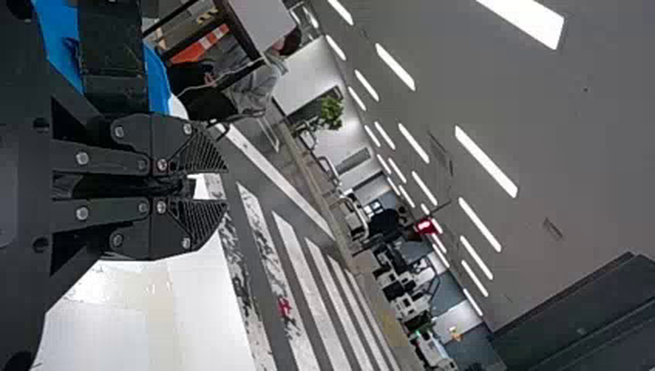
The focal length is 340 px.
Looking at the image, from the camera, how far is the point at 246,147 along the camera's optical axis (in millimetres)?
4614

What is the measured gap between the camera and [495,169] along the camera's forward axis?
4351 mm

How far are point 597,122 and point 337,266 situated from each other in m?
4.24

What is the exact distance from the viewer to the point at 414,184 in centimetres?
812.3

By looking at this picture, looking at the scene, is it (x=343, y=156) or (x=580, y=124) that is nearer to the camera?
(x=580, y=124)

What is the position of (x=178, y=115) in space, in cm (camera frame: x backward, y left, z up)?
(-81.2, 37.5, 16.7)

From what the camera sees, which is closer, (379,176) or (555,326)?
(555,326)

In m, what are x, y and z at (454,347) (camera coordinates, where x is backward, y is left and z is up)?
(-9.523, -3.490, -4.661)

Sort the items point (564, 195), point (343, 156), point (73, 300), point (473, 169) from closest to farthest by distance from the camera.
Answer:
1. point (73, 300)
2. point (564, 195)
3. point (473, 169)
4. point (343, 156)

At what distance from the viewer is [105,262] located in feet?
1.22

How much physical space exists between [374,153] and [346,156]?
733mm

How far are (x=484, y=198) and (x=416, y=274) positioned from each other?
4701 mm

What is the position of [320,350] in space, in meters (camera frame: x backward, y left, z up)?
(-2.938, 0.107, -1.462)

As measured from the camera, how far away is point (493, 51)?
311.6 centimetres

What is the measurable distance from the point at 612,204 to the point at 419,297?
23.671ft

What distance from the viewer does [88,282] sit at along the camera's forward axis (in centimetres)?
33.9

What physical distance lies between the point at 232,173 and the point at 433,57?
290.3 cm

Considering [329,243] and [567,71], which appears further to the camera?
[329,243]

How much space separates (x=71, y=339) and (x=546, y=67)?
3171mm

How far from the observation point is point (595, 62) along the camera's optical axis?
7.141 ft

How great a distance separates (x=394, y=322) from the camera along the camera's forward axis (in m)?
7.22

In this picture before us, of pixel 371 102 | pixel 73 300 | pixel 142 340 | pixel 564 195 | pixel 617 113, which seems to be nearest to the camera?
pixel 73 300

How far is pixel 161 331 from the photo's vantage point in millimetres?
388
